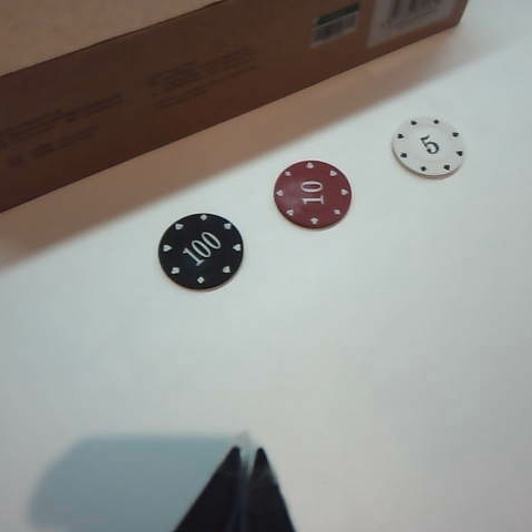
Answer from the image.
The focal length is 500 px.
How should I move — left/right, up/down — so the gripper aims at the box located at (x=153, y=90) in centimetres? The in-plane displacement between the gripper axis and the box located at (x=153, y=90) amounts to 5.5 cm left and 3.9 cm up.
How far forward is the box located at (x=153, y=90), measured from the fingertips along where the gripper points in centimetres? Looking down the gripper's axis, the fingertips are behind the box located at (x=153, y=90) by 17.0 cm.
